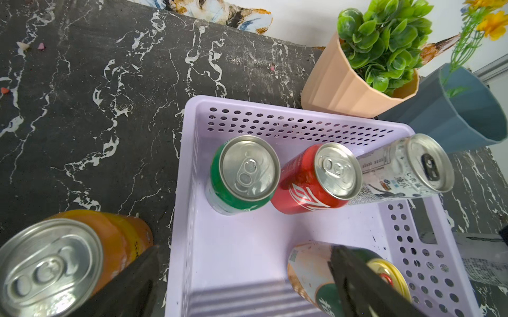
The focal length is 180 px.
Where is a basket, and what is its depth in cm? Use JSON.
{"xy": [228, 262], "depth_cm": 22.4}
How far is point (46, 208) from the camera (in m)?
0.197
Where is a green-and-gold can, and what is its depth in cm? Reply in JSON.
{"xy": [311, 279], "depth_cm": 18.8}
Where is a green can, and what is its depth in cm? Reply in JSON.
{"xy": [244, 177], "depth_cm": 14.7}
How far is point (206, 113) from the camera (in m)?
0.216
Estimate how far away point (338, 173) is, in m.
0.172
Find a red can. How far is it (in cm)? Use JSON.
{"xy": [320, 182], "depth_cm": 16.3}
